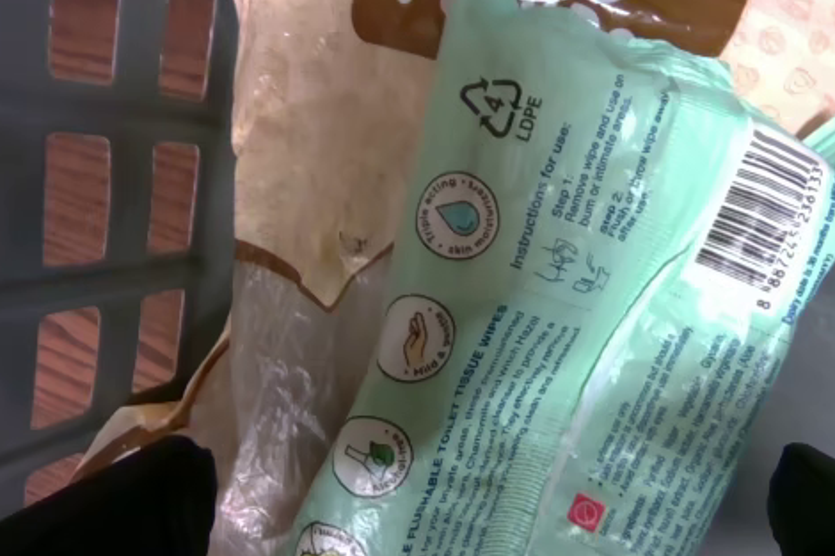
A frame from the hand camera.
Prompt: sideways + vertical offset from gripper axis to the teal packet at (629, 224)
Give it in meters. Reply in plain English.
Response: The alignment correction needed for the teal packet at (629, 224) in the gripper's frame is 0.023 m right and 0.039 m up.

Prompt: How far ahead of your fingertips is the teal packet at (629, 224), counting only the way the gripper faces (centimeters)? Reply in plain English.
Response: Ignoring sideways offset, the teal packet at (629, 224) is ahead of the fingertips along the tool axis by 1.2 cm.

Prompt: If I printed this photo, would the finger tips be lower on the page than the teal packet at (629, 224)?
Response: Yes.

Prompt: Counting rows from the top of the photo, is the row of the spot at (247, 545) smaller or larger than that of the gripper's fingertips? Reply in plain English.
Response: The row number is larger for the spot at (247, 545).

